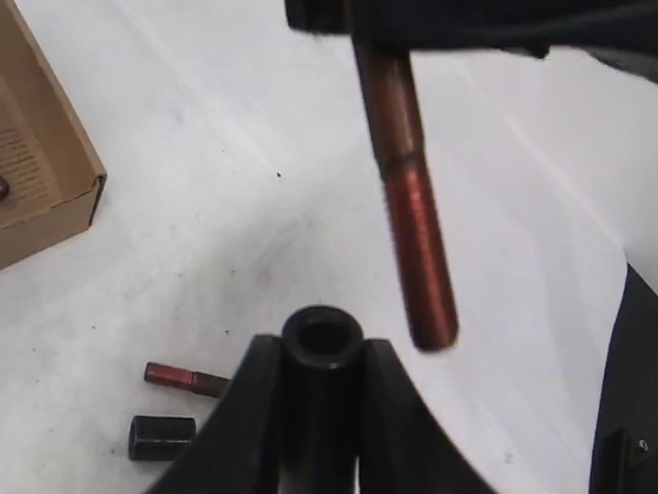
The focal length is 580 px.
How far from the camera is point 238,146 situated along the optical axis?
39.9cm

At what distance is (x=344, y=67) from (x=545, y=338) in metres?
0.282

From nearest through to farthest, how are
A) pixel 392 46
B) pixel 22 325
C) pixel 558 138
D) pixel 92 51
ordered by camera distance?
pixel 392 46 → pixel 22 325 → pixel 92 51 → pixel 558 138

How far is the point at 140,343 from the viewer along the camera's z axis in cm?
30.0

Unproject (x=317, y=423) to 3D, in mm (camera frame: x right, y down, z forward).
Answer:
(-2, 32, 108)

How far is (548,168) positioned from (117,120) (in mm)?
408

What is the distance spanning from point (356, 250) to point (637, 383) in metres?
0.270

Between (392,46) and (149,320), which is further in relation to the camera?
(149,320)

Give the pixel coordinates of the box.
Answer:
[57, 151]

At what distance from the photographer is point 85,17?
0.392m

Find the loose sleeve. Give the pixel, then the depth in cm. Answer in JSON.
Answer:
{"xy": [163, 436], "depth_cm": 26.4}

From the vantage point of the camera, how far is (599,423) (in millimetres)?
446

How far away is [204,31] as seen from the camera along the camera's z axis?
443 mm

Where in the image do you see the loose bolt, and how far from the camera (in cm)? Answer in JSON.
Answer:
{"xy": [186, 379], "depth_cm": 29.2}

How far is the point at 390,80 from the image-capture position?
0.274 feet

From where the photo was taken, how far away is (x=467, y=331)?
16.46 inches

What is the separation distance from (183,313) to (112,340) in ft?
0.135

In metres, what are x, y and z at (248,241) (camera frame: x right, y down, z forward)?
(-0.051, -0.004, 0.370)

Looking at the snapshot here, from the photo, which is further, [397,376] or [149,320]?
[149,320]

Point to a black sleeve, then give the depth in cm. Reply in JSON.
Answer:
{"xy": [317, 416], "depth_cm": 10.7}

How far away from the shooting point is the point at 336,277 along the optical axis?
38.7 centimetres
